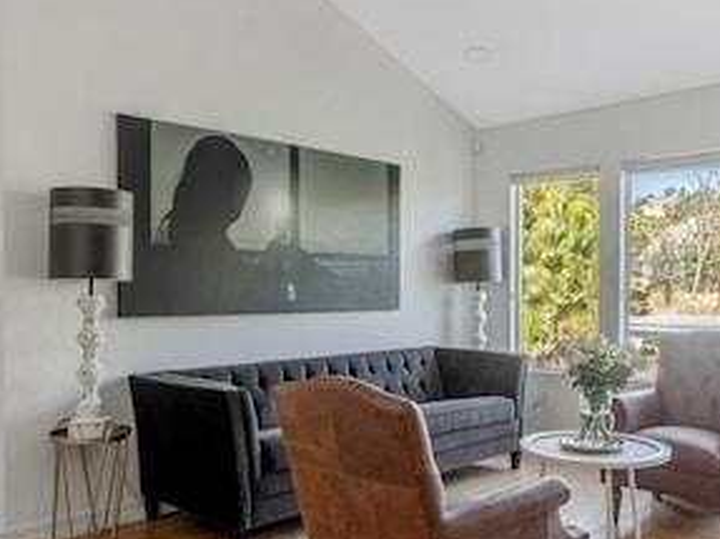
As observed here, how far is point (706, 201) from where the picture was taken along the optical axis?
16.0ft

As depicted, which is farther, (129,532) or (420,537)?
(129,532)

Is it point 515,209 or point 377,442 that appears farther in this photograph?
point 515,209

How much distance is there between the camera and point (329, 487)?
2292 mm

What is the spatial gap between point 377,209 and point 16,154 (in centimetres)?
248

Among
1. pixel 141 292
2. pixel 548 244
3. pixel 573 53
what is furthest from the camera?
pixel 548 244

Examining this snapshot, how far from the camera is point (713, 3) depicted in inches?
157

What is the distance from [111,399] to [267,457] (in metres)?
1.01

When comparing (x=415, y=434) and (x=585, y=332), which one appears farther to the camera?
(x=585, y=332)

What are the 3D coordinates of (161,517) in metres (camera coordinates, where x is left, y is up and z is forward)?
(1.07, -1.36, 4.04)

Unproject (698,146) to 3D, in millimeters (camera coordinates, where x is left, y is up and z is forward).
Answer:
(-2294, 827, 4835)

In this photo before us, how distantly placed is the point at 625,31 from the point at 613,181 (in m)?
1.22

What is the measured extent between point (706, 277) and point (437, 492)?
3.60 metres

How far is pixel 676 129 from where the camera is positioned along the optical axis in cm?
495

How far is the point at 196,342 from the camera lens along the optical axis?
14.2 feet

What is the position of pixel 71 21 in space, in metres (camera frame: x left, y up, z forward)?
(1.46, 1.26, 3.84)

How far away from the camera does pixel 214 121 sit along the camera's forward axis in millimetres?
4440

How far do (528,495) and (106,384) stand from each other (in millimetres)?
2526

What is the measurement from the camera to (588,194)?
5.52 metres

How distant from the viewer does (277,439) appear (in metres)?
3.57

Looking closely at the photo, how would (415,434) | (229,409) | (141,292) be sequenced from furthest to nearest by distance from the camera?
(141,292)
(229,409)
(415,434)

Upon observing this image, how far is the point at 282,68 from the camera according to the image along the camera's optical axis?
4.80 m

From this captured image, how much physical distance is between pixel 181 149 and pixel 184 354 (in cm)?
118
